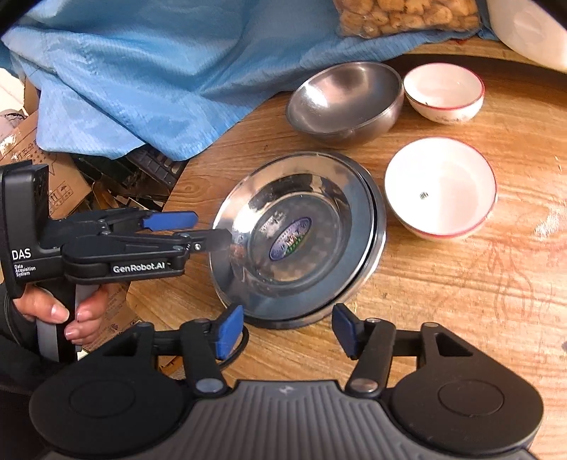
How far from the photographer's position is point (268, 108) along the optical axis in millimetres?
372

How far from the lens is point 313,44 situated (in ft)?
0.843

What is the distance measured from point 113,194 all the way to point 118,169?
0.502 ft

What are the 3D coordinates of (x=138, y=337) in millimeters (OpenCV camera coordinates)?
(-51, 32, 76)

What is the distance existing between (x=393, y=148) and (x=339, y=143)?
58 millimetres

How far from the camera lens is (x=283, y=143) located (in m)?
0.317

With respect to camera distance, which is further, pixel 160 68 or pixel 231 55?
pixel 231 55

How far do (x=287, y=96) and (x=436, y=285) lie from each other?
0.343 m

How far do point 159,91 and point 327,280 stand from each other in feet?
1.292

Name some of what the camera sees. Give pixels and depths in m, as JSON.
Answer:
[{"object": "steel bowl", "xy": [344, 99], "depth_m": 0.252}, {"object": "top plate", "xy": [298, 234], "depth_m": 0.240}]

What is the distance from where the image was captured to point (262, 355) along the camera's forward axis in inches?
8.51

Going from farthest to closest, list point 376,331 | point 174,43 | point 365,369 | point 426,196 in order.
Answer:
point 174,43, point 426,196, point 376,331, point 365,369

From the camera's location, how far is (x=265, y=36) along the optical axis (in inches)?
11.86

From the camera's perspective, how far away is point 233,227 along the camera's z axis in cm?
26.2

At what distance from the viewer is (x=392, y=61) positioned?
286 millimetres

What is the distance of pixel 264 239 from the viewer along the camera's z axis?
0.255 m

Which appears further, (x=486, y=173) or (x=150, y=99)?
(x=150, y=99)

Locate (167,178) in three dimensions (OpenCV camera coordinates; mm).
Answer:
(-219, -122, 436)
